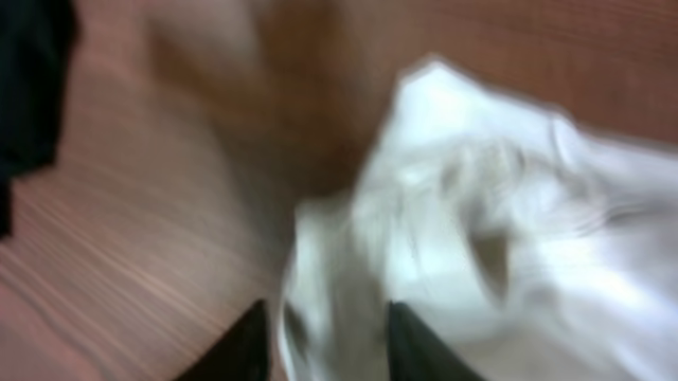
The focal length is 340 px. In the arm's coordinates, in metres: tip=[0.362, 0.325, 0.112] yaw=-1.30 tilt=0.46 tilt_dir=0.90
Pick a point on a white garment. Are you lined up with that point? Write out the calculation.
White garment: at (502, 227)
Going straight down, the gripper lands at: (384, 245)
Error right in the image ≈ 0.057 m
Error up in the image ≈ 0.012 m
Image right, in the arm's axes = (cos(yaw), sin(yaw)) = (cos(-1.30), sin(-1.30)) = (0.267, -0.964)
Image up, in the arm's axes = (-sin(yaw), cos(yaw)) = (0.964, 0.267)
Move = error right × image right + error up × image up = 0.057 × (0.267, -0.964) + 0.012 × (0.964, 0.267) = (0.027, -0.052) m
Target = tip + move = (0.362, 0.325) + (0.027, -0.052) = (0.389, 0.273) m
Distance to move = √(0.027² + (-0.052)²) = 0.059 m
Lined up (within 0.02 m)? 0.059 ≥ 0.02, so no
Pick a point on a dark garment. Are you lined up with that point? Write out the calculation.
Dark garment: at (36, 20)
Going straight down, the gripper lands at: (384, 245)
Error right in the image ≈ -0.273 m
Error up in the image ≈ 0.153 m
Image right, in the arm's axes = (cos(yaw), sin(yaw)) = (cos(-1.30), sin(-1.30)) = (0.267, -0.964)
Image up, in the arm's axes = (-sin(yaw), cos(yaw)) = (0.964, 0.267)
Move = error right × image right + error up × image up = -0.273 × (0.267, -0.964) + 0.153 × (0.964, 0.267) = (0.075, 0.304) m
Target = tip + move = (0.362, 0.325) + (0.075, 0.304) = (0.437, 0.629) m
Distance to move = √(0.075² + 0.304²) = 0.313 m
Lined up (within 0.02 m)? 0.313 ≥ 0.02, so no
